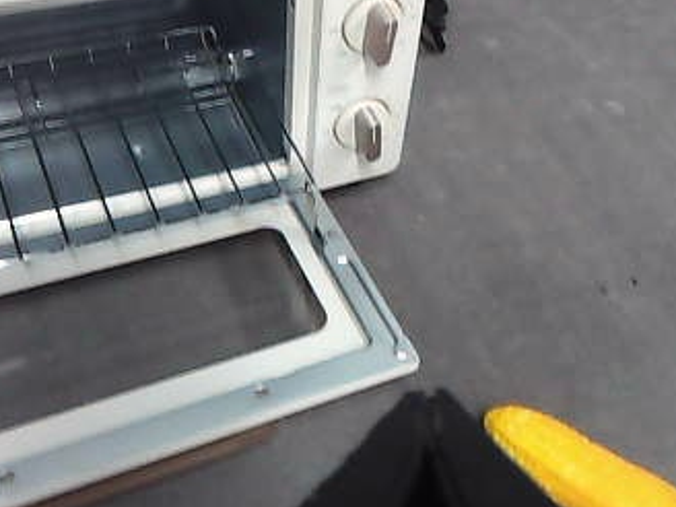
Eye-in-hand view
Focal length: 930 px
Work out how far point 369,283 is from the camera's viewpoint. Report lengths in mm. Reply in plain English.
Answer:
In this image, the depth of point 369,283 is roughly 549 millimetres.
Quick one: depth of point 619,250? Report lengths in mm. Reply in plain English.
Answer:
Point 619,250 sits 626 millimetres from the camera.
Which one is more distant from the lens: point 592,268 or point 468,73? Reply in plain English.
Answer:
Between point 592,268 and point 468,73, the more distant from the lens is point 468,73.
Would point 553,328 be farther from the viewpoint than point 289,21? Reply YES or NO.
Answer:
YES
Work out how far point 188,229 is from the camera's viewpoint. Report lengths in mm. Reply in plain English.
Answer:
Point 188,229 appears at a camera distance of 567 millimetres.
In three-dimensional space, how far apart are point 369,283 and point 592,268? Report lengths in mm. Reply in plain English.
Answer:
The distance separating point 369,283 and point 592,268 is roughly 165 millimetres.
Judging from the image, how far is point 289,21 from point 553,328? Report lengths in mm. Reply in plain English.
Answer:
A string stretched from point 289,21 to point 553,328 would measure 248 millimetres.
